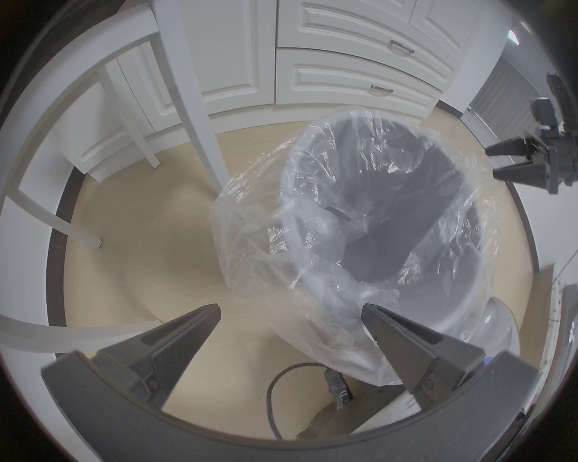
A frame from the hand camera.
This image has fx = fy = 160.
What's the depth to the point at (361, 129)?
0.154 meters

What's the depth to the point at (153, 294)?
0.281 meters

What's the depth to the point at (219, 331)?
0.272 meters

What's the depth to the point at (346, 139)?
0.157 meters

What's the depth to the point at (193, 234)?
0.340 meters

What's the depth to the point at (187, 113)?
0.124 meters

